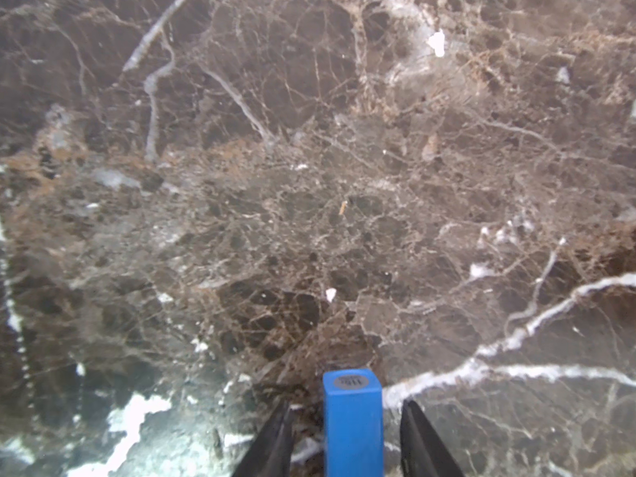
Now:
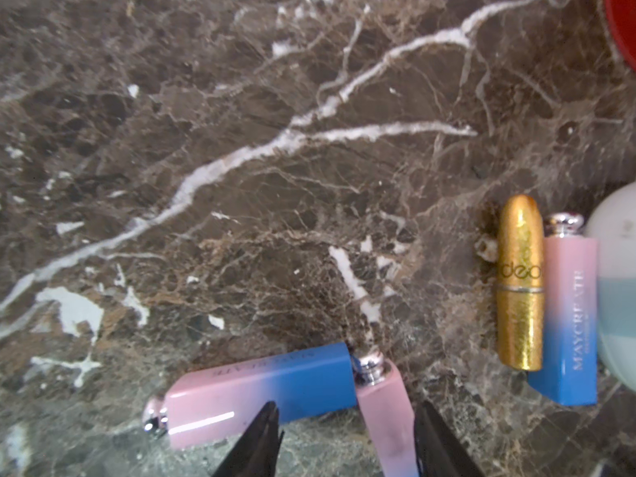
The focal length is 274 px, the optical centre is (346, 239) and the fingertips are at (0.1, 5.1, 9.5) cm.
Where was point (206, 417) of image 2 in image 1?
out of view
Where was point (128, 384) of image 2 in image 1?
out of view
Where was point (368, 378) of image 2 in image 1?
out of view
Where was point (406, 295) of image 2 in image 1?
out of view
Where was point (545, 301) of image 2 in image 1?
out of view
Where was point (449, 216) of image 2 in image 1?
[615, 476]
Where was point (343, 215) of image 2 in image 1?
[513, 462]
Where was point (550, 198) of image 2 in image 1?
out of view
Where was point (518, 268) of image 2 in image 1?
out of view
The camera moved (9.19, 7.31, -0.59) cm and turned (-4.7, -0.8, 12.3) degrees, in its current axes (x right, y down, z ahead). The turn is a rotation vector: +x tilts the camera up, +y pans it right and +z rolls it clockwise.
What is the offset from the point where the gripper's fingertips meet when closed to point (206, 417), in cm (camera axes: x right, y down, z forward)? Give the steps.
Match in image 1: out of view, so can't triangulate
Depth by eye ~ 10.1 cm
Right of the camera ~ -5.1 cm
Down from the camera ~ 6.1 cm
From the fingertips = (right, down, depth) - fingertips = (-5.1, 6.1, 10.1) - (0.1, 5.1, 9.5) = (-5.2, 1.0, 0.6) cm
Is that point where the fingertips would close? no
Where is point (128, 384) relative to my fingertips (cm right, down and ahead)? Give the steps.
Match in image 1: out of view, so can't triangulate
Depth by eye ~ 11.5 cm
Right of the camera ~ -9.2 cm
Down from the camera ~ 5.7 cm
From the fingertips = (right, down, depth) - fingertips = (-9.2, 5.7, 11.5) - (0.1, 5.1, 9.5) = (-9.3, 0.6, 2.0) cm
Is that point where the fingertips would close? no
